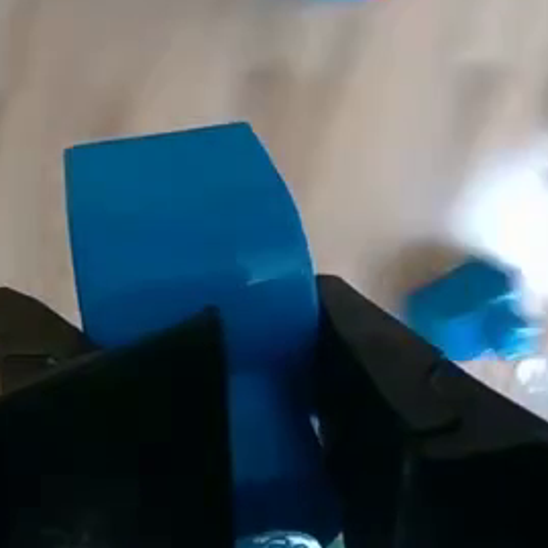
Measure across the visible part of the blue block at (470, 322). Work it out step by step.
True span ≈ 4.8 cm
Edges: (450, 273), (484, 354)
Span in pixels = √((484 - 450)² + (354 - 273)²) = 88 px
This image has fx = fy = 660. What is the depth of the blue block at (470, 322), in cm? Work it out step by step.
Distance = focal length × true span / span in pixels = 660 × 4.8 / 88 = 36.0 cm
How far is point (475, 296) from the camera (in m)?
0.370
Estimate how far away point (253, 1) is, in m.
0.308
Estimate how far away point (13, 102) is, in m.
0.267
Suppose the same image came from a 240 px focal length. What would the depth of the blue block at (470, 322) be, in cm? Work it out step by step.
Distance = focal length × true span / span in pixels = 240 × 4.8 / 88 = 13.1 cm
